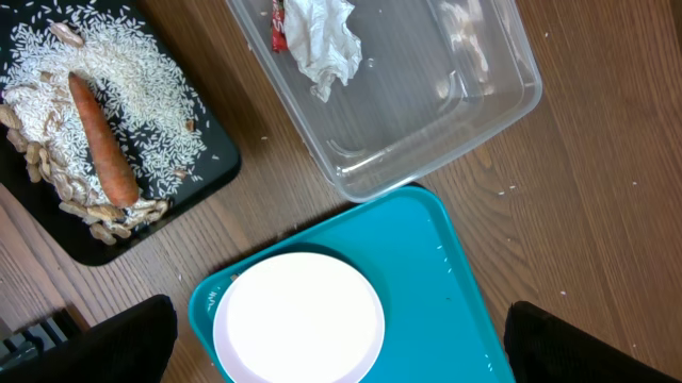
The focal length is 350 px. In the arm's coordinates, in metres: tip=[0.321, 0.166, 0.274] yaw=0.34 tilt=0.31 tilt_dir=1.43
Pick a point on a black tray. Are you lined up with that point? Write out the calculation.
Black tray: at (36, 196)
Where the gripper would land: (302, 178)
Gap right in the picture ~ -0.251 m
Gap up in the picture ~ -0.012 m
Picture right, in the arm's axes = (cos(yaw), sin(yaw)) = (cos(0.34), sin(0.34)) = (0.943, 0.333)
Picture up, in the arm's axes = (-sin(yaw), cos(yaw)) = (-0.333, 0.943)
Move = gap right * picture right + gap up * picture up = -0.251 * (0.943, 0.333) + (-0.012) * (-0.333, 0.943) = (-0.233, -0.095) m
Target = tip + move = (0.321, 0.166) + (-0.233, -0.095) = (0.088, 0.071) m
Distance to move = sqrt((-0.233)**2 + (-0.095)**2) = 0.252 m
Lined up (within 0.02 m)? 0.252 >= 0.02, so no
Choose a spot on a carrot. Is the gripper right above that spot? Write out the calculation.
Carrot: at (112, 168)
Where the gripper would land: (302, 178)
Gap right in the picture ~ -0.173 m
Gap up in the picture ~ 0.015 m
Picture right, in the arm's axes = (cos(yaw), sin(yaw)) = (cos(0.34), sin(0.34)) = (0.943, 0.333)
Picture up, in the arm's axes = (-sin(yaw), cos(yaw)) = (-0.333, 0.943)
Move = gap right * picture right + gap up * picture up = -0.173 * (0.943, 0.333) + 0.015 * (-0.333, 0.943) = (-0.168, -0.043) m
Target = tip + move = (0.321, 0.166) + (-0.168, -0.043) = (0.153, 0.123) m
Distance to move = sqrt((-0.168)**2 + (-0.043)**2) = 0.173 m
Lined up (within 0.02 m)? 0.173 >= 0.02, so no
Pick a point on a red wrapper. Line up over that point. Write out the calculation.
Red wrapper: at (280, 47)
Where the gripper would land: (302, 178)
Gap right in the picture ~ -0.020 m
Gap up in the picture ~ 0.127 m
Picture right, in the arm's axes = (cos(yaw), sin(yaw)) = (cos(0.34), sin(0.34)) = (0.943, 0.333)
Picture up, in the arm's axes = (-sin(yaw), cos(yaw)) = (-0.333, 0.943)
Move = gap right * picture right + gap up * picture up = -0.020 * (0.943, 0.333) + 0.127 * (-0.333, 0.943) = (-0.061, 0.113) m
Target = tip + move = (0.321, 0.166) + (-0.061, 0.113) = (0.260, 0.279) m
Distance to move = sqrt((-0.061)**2 + 0.113**2) = 0.128 m
Lined up before moving (within 0.02 m)? 0.128 >= 0.02, so no
